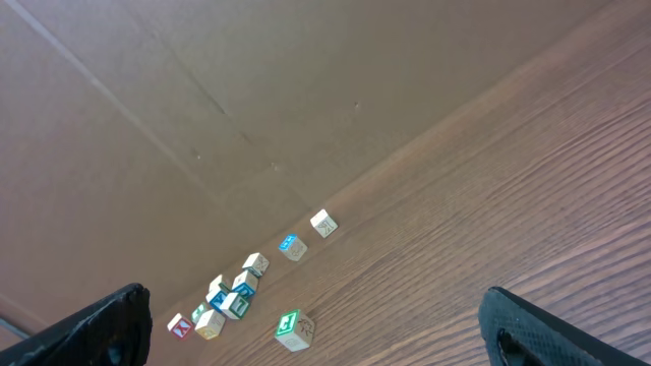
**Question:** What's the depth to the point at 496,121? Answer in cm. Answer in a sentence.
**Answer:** Along the camera's viewing axis, the point at 496,121 is 46.5 centimeters out.

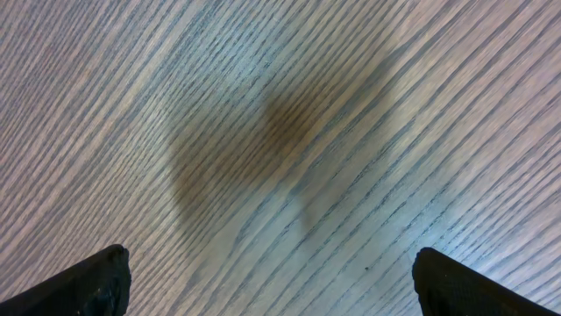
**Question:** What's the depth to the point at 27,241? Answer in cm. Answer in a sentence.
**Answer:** Along the camera's viewing axis, the point at 27,241 is 17.1 centimeters out.

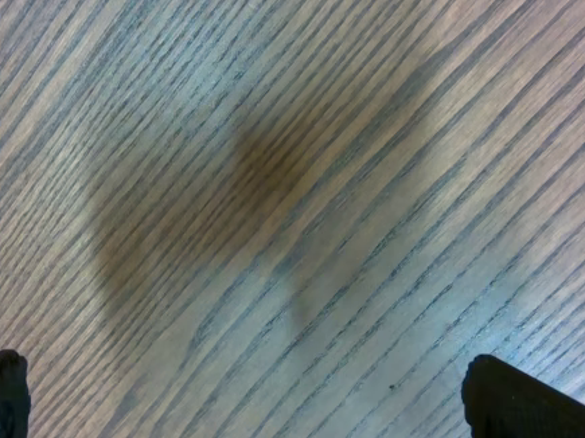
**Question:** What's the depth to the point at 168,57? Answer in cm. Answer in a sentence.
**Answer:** Along the camera's viewing axis, the point at 168,57 is 13.9 centimeters out.

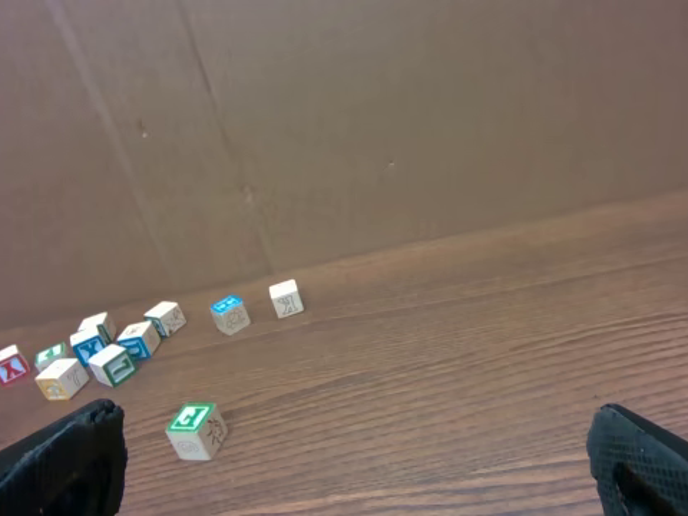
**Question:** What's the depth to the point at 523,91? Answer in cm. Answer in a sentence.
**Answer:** Along the camera's viewing axis, the point at 523,91 is 53.2 centimeters out.

